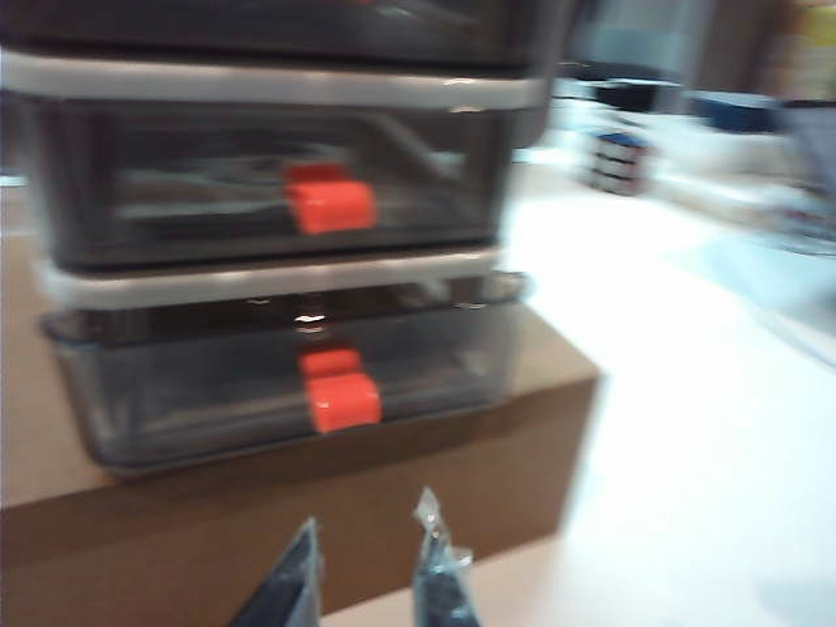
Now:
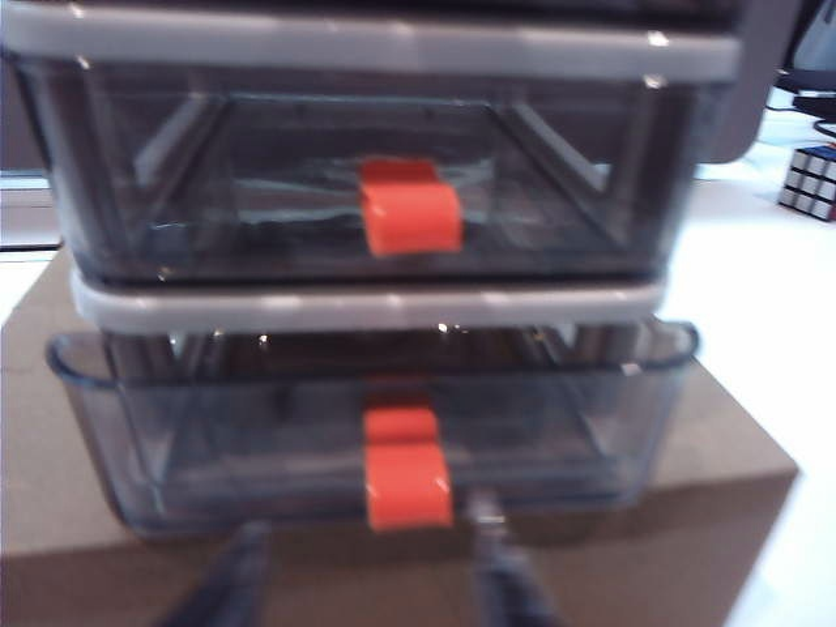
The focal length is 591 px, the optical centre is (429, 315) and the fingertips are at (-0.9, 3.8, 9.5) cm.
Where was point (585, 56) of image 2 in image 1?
[437, 94]
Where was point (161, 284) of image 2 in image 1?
[128, 268]
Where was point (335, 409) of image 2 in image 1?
[277, 359]
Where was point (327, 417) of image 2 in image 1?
[271, 366]
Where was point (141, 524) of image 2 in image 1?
[122, 465]
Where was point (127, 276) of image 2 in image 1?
[102, 263]
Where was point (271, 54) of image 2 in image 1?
[219, 93]
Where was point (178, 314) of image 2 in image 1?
[147, 290]
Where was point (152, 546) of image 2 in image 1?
[128, 484]
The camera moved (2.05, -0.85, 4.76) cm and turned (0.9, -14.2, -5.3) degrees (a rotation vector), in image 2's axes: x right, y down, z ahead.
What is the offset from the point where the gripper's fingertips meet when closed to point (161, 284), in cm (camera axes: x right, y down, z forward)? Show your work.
Match in image 1: (128, 268)
Lens distortion: small
With the camera's turn undone = (128, 268) rotated by (-0.9, 14.2, 5.3) degrees = (299, 262)
Disparity in x = 299 − 161 = 138 px
Pixels from centre = 299 − 429 = -130 px
Depth = (focal length × move right − pixels from centre × move ahead) / disparity = (591 × 2.05 − (-130) × 4.76) / 138 = (1211.55 − (-618.8)) / 138 = 1830.35 / 138 = 13.3 cm
Right of the camera = (x − centre x) × depth / focal length = (161 − 429) × 13.3 / 591 = -6.0 cm
Down from the camera = (y − centre y) × depth / focal length = (284 − 315) × 13.3 / 591 = -0.7 cm
Offset = (right, down, depth) − fingertips = (-6.0, -0.7, 13.3) − (-0.9, 3.8, 9.5) = (-5.1, -4.5, 3.8) cm
If I closed now, would that point be between the fingertips? no
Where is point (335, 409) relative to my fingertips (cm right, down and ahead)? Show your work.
Match in image 1: (277, 359)
Lens distortion: small
With the camera's turn undone = (277, 359) rotated by (-0.9, 14.2, 5.3) degrees = (423, 360)
Disparity in x = 423 − 335 = 88 px
Pixels from centre = 423 − 429 = -6 px
Depth = (focal length × move right − pixels from centre × move ahead) / disparity = (591 × 2.05 − (-6) × 4.76) / 88 = (1211.55 − (-28.56)) / 88 = 1240.11 / 88 = 14.1 cm
Right of the camera = (x − centre x) × depth / focal length = (335 − 429) × 14.1 / 591 = -2.2 cm
Down from the camera = (y − centre y) × depth / focal length = (409 − 315) × 14.1 / 591 = 2.2 cm
Offset = (right, down, depth) − fingertips = (-2.2, 2.2, 14.1) − (-0.9, 3.8, 9.5) = (-1.3, -1.6, 4.6) cm
If I closed now, would that point be between the fingertips? no
